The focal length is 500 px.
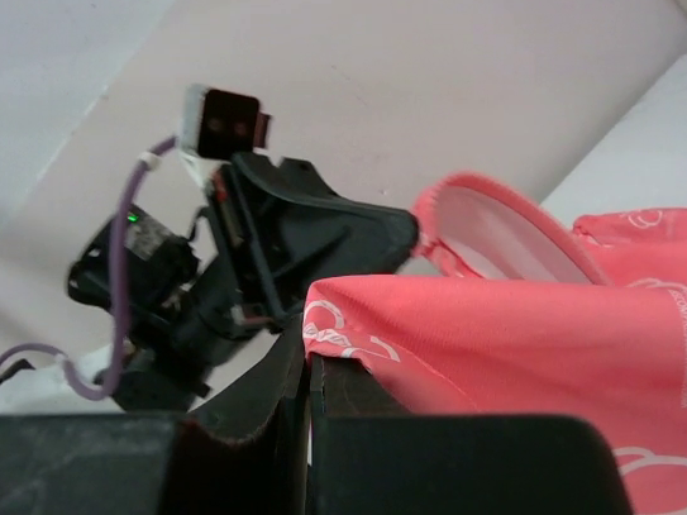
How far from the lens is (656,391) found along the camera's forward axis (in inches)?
5.55

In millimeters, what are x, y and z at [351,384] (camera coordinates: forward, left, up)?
(92, -1, -23)

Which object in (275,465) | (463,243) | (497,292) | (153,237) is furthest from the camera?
(153,237)

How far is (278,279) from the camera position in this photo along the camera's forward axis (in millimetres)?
252

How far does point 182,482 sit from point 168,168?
688mm

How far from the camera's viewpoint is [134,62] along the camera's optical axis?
641 mm

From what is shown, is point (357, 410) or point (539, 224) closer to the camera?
point (357, 410)

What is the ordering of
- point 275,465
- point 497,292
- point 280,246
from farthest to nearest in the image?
point 280,246
point 497,292
point 275,465

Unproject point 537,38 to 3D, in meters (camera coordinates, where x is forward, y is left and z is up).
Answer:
(0.681, -0.263, 0.298)

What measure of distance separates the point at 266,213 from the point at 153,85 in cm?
47.9

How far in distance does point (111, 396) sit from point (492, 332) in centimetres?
33.0

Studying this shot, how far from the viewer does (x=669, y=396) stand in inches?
5.59

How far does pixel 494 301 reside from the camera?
128 millimetres

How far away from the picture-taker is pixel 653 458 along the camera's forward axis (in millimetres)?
146

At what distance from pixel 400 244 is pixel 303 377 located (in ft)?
0.430

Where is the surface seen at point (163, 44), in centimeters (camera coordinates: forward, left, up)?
(63.9, 23.2, 27.5)

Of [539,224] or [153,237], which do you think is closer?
[539,224]

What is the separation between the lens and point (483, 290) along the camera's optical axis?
0.129 metres

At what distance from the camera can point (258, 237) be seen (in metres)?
0.261

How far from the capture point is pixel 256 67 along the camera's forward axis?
656mm

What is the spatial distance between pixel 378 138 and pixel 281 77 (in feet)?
0.505

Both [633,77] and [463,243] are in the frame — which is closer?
[463,243]

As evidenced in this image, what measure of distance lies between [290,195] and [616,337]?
0.545 ft
